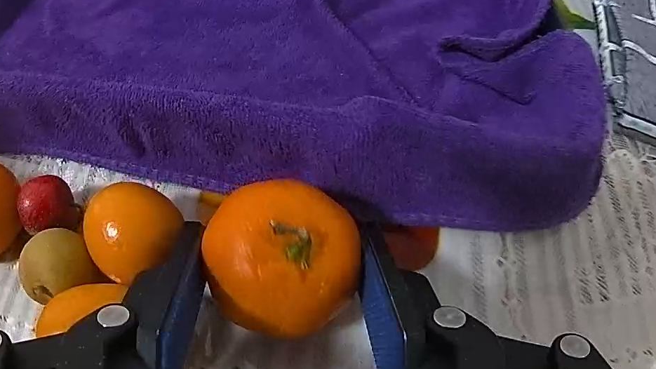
By my estimate, the greenish round fruit near (x=54, y=264) is 112 millimetres from the camera.
Checking the stemmed orange near (x=280, y=257) against the red fruit near (x=45, y=203), the farther from the camera turns out to be the red fruit.
Going straight from the red fruit near (x=45, y=203) to the stemmed orange near (x=280, y=257) covers 88 millimetres.
Edge to edge, the stemmed orange near (x=280, y=257) spans 39 millimetres.
